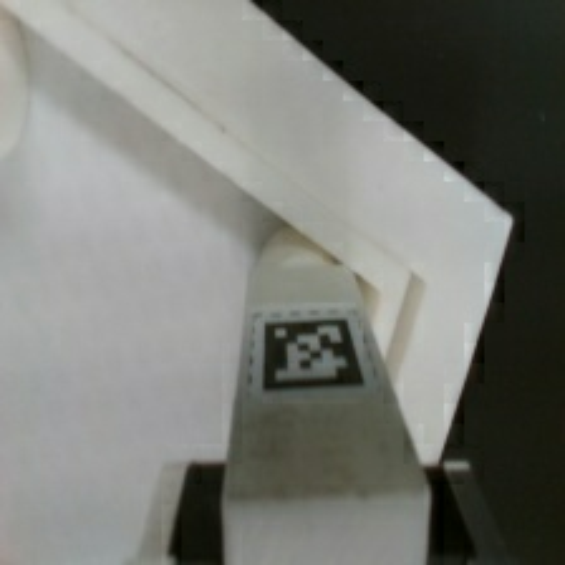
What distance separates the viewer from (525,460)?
6.48 inches

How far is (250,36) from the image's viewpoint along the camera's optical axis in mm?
107

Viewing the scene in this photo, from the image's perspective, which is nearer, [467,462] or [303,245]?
[303,245]

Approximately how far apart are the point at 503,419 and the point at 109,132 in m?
0.161

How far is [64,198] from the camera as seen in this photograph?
13.8 cm

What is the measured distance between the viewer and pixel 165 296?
0.145 meters

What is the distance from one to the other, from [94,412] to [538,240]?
0.171 meters

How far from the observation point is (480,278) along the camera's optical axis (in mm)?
122

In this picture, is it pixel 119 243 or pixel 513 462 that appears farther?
pixel 513 462

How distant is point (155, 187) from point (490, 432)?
14.1cm

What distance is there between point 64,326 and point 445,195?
0.133 meters

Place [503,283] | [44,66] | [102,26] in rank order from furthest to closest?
[503,283]
[44,66]
[102,26]

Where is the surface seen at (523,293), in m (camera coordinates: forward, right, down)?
(0.153, 0.091, 0.003)

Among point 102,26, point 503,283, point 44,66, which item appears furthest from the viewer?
point 503,283

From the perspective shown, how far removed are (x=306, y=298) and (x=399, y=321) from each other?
39mm

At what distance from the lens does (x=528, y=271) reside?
5.99 inches

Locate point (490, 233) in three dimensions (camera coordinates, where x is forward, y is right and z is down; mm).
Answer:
(120, 61, -8)

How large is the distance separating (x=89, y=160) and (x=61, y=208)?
0.014 meters

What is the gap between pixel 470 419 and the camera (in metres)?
0.161

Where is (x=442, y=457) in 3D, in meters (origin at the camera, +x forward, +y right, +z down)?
(0.162, 0.063, 0.041)

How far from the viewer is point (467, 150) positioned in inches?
5.67

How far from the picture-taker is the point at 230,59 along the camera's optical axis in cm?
10.8

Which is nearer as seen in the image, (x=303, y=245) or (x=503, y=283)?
(x=303, y=245)
